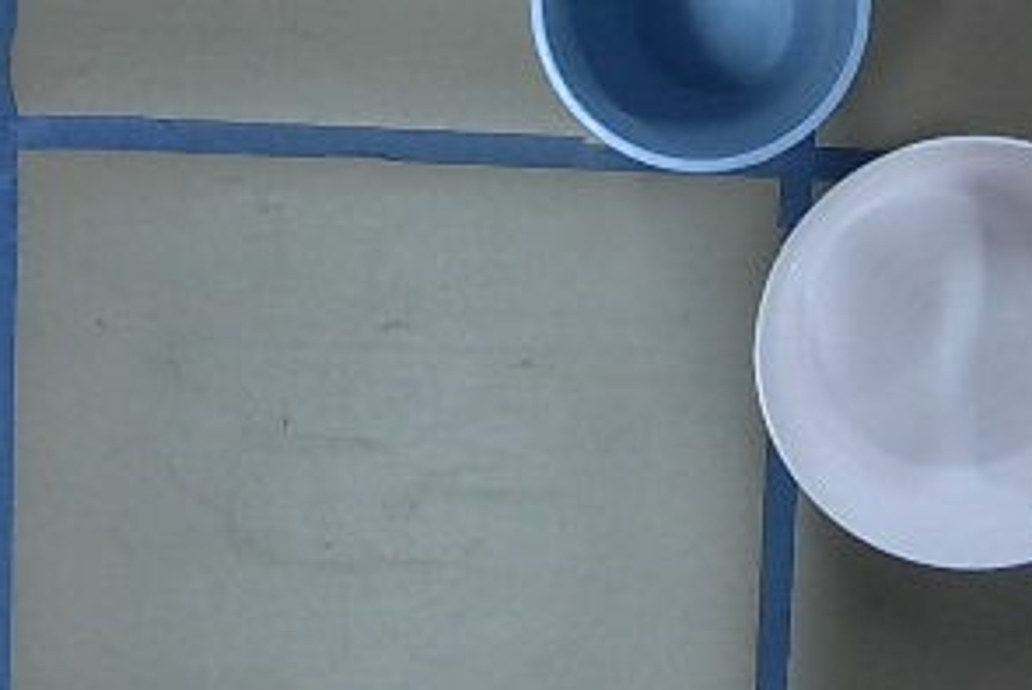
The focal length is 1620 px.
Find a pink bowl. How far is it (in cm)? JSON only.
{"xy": [974, 352], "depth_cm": 48.3}
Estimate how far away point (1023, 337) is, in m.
0.482
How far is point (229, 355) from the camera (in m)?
0.492
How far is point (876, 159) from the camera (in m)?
0.483
